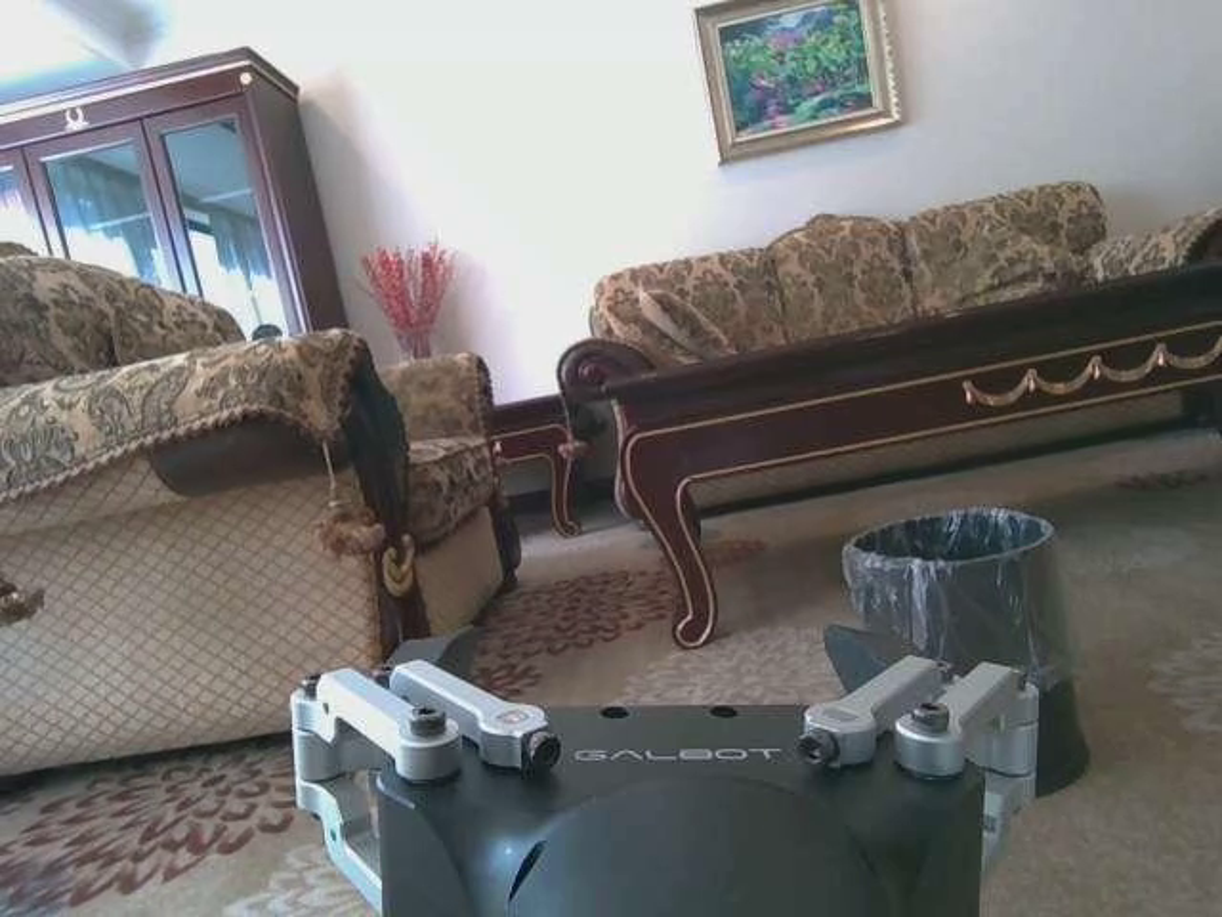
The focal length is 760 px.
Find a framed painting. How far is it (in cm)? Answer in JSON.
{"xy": [799, 75], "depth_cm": 319.3}
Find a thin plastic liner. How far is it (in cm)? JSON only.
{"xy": [961, 581], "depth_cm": 75.1}
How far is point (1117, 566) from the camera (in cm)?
135.7
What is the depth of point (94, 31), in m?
3.133
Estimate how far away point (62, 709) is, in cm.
122.6
